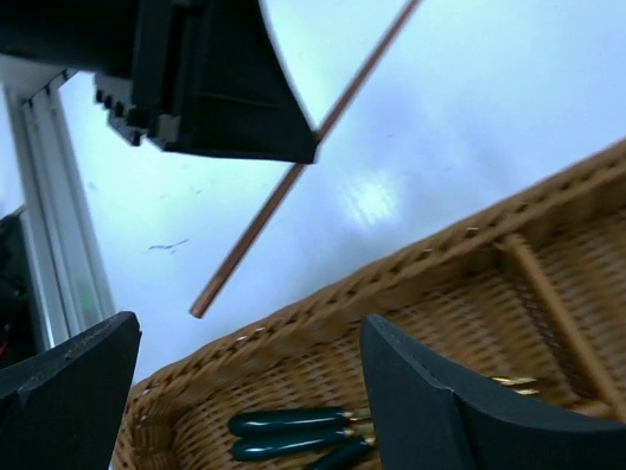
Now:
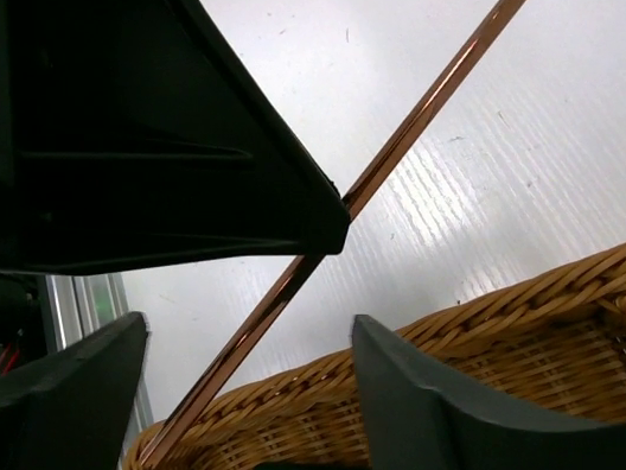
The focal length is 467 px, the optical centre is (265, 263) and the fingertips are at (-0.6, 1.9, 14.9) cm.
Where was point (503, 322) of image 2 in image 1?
[422, 263]
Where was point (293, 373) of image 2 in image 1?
[259, 323]
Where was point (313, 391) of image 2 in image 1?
[277, 335]
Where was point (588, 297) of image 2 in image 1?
[484, 238]
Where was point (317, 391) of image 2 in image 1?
[280, 335]
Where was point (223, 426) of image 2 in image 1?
[202, 377]
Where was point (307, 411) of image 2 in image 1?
[274, 366]
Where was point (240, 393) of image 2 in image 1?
[214, 346]
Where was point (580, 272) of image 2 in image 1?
[477, 219]
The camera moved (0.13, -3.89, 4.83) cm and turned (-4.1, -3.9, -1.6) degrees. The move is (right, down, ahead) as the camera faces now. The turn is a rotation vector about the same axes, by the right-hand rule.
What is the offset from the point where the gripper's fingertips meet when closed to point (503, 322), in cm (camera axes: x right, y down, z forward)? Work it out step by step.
Same point in image 1: (422, 263)
Lens distortion: small
Without the rotation = (422, 263) rotated by (4.1, 3.9, 1.6) degrees = (459, 234)
Disparity in y = 234 - 322 = -88 px
Pixels from centre = 234 - 263 = -29 px
Depth = (focal length * move down - pixels from centre * move ahead) / disparity = (467 * (-3.89) - (-29) * 4.83) / (-88) = (-1816.63 - (-140.07)) / (-88) = -1676.56 / (-88) = 19.1 cm
Right of the camera = (x - centre x) * depth / focal length = (503 - 265) * 19.1 / 467 = 9.7 cm
Down from the camera = (y - centre y) * depth / focal length = (322 - 263) * 19.1 / 467 = 2.4 cm
From the fingertips = (right, down, depth) - fingertips = (9.7, 2.4, 19.1) - (-0.6, 1.9, 14.9) = (10.3, 0.5, 4.2) cm
Between the fingers? no
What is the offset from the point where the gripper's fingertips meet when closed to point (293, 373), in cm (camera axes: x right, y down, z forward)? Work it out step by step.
Same point in image 1: (259, 323)
Lens distortion: small
Without the rotation = (259, 323) rotated by (4.1, 3.9, 1.6) degrees = (290, 290)
Disparity in y = 290 - 373 = -83 px
Pixels from centre = 290 - 263 = 27 px
Depth = (focal length * move down - pixels from centre * move ahead) / disparity = (467 * (-3.89) - 27 * 4.83) / (-83) = (-1816.63 - 130.41) / (-83) = -1947.04 / (-83) = 23.5 cm
Right of the camera = (x - centre x) * depth / focal length = (293 - 265) * 23.5 / 467 = 1.4 cm
Down from the camera = (y - centre y) * depth / focal length = (373 - 263) * 23.5 / 467 = 5.5 cm
From the fingertips = (right, down, depth) - fingertips = (1.4, 5.5, 23.5) - (-0.6, 1.9, 14.9) = (2.0, 3.6, 8.6) cm
Between the fingers? no
